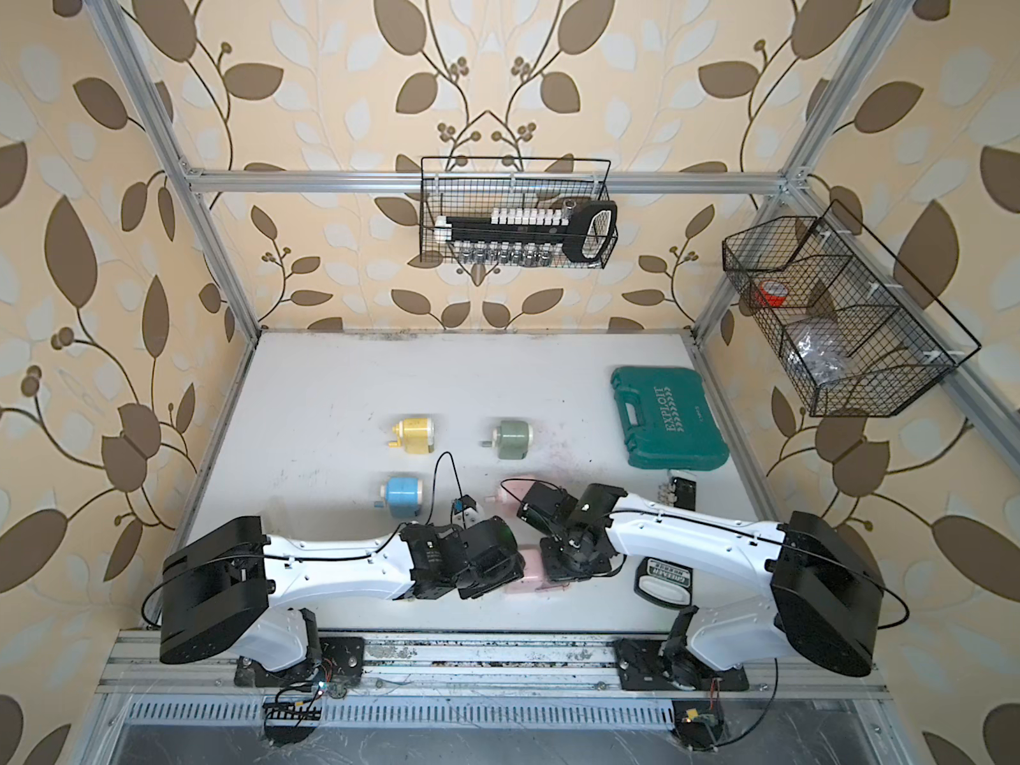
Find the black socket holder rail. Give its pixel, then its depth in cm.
(586, 227), 84.7 cm
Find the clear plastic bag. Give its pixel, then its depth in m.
(808, 352), 0.715 m
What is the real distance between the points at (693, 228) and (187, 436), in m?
1.172
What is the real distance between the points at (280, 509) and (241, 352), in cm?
50.9
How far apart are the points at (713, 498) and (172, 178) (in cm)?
123.5
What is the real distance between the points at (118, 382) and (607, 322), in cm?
108.6
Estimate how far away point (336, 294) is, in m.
1.175
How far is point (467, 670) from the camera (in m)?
0.754
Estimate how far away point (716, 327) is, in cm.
121.3
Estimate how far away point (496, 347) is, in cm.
121.8
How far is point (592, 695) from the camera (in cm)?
73.0
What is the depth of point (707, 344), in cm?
125.1
